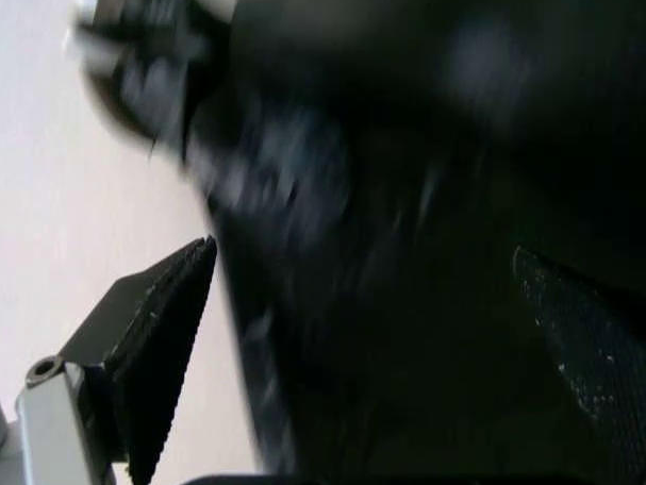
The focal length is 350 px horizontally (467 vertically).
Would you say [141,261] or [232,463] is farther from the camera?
[232,463]

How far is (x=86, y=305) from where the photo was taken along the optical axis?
250mm

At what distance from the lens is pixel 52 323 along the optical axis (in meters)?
0.27

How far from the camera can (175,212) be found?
0.20 m

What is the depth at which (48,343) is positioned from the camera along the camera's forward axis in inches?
11.11

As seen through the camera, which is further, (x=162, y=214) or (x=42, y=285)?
(x=42, y=285)

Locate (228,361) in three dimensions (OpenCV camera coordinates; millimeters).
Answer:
(-66, 62, 239)

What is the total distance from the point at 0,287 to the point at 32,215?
0.281ft

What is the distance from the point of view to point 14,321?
284 mm

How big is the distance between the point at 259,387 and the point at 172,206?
9.0cm

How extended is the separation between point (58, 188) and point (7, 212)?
0.06 metres

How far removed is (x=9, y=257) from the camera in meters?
0.25

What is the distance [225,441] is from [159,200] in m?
0.16

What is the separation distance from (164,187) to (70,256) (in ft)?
0.33

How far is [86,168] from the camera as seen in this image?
0.20 metres

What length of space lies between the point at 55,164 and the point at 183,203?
0.279 feet

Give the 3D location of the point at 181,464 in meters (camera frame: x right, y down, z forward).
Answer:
(-0.128, 0.151, 0.309)

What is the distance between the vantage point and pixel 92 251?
0.738 ft

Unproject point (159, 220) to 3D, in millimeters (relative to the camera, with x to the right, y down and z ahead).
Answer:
(-96, -9, 200)

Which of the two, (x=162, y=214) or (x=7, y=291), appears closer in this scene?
(x=162, y=214)

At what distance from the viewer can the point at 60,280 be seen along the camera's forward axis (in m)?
0.25
